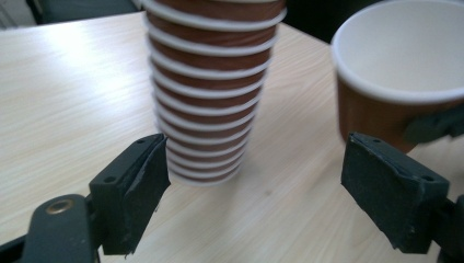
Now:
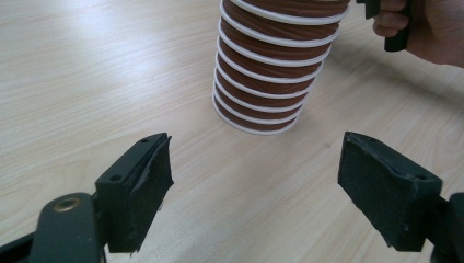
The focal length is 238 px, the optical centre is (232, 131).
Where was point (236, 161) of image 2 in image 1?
[176, 217]
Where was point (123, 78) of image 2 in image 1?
[68, 133]
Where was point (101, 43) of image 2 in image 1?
[49, 95]
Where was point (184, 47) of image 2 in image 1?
[136, 95]
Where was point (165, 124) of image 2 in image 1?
hidden
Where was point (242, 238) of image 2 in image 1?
out of view
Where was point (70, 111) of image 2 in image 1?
[5, 174]
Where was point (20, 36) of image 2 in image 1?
out of view
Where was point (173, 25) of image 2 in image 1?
[127, 72]
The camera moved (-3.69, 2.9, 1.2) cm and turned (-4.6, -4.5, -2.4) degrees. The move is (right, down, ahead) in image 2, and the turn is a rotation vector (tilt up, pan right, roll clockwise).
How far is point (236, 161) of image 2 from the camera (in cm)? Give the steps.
In image 1: (176, 217)
Lens distortion: small
Corrected for the turn = (176, 217) rotated by (4.6, 4.5, 2.4) degrees = (194, 193)
Disparity in x = 194 - 236 = -42 px
Pixels from centre = 194 - 232 = -38 px
Depth = (focal length * move right - pixels from centre * move ahead) / disparity = (238 * (-3.69) - (-38) * 1.2) / (-42) = (-878.22 - (-45.6)) / (-42) = -832.62 / (-42) = 19.8 cm
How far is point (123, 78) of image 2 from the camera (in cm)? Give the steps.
In image 1: (68, 133)
Lens distortion: small
Corrected for the turn = (68, 133) rotated by (4.6, 4.5, 2.4) degrees = (94, 108)
Disparity in y = 108 - 78 = 30 px
Pixels from centre = 108 - 131 = -23 px
Depth = (focal length * move down - pixels from centre * move ahead) / disparity = (238 * 2.9 - (-23) * 1.2) / 30 = (690.2 - (-27.6)) / 30 = 717.8 / 30 = 23.9 cm
